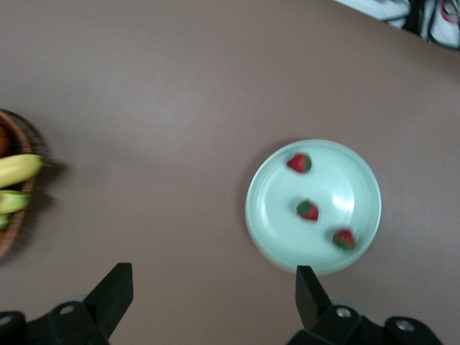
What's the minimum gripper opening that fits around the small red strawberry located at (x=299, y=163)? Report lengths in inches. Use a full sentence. A grasp on the small red strawberry located at (x=299, y=163) requires a jaw opening of about 1.1 in.
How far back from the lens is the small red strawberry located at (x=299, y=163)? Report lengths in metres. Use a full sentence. In camera coordinates, the small red strawberry located at (x=299, y=163) has a depth of 0.408 m.
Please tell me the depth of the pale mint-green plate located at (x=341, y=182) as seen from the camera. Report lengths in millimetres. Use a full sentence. The estimated depth of the pale mint-green plate located at (x=341, y=182) from the camera is 431 mm.
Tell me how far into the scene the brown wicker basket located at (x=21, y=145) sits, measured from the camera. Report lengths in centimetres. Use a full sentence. The brown wicker basket located at (x=21, y=145) is at a depth of 44.2 cm.
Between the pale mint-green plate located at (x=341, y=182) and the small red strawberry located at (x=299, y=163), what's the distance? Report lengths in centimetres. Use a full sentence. The distance of the pale mint-green plate located at (x=341, y=182) from the small red strawberry located at (x=299, y=163) is about 8.0 cm.
